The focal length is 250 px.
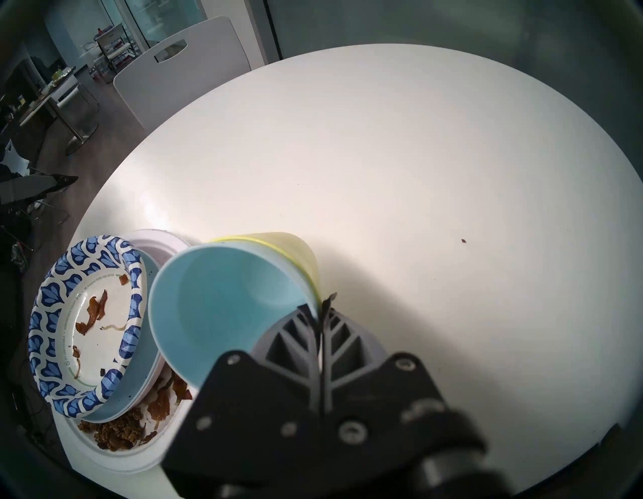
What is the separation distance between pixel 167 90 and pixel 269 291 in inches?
36.31

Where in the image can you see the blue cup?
(222,306)

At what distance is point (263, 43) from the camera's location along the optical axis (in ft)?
2.924

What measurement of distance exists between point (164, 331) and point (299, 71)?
0.490 metres

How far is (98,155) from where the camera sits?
6.788ft

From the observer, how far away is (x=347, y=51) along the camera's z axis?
1.474 feet

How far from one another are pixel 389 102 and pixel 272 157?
0.628 feet

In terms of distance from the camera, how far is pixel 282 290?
0.564ft

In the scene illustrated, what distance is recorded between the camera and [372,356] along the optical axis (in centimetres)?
8.2

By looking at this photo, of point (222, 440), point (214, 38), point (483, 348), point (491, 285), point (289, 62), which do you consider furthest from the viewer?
point (214, 38)

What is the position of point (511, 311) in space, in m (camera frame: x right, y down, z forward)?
(0.162, 0.057, 0.184)

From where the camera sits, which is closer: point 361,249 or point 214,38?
point 361,249

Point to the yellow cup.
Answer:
(296, 251)

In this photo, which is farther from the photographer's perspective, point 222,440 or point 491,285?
point 491,285

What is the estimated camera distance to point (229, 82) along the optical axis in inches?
18.56

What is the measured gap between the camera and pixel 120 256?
0.708 feet

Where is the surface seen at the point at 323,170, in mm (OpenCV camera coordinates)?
(6, -90, 299)

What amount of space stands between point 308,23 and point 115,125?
9.087ft

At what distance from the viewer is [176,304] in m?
0.134
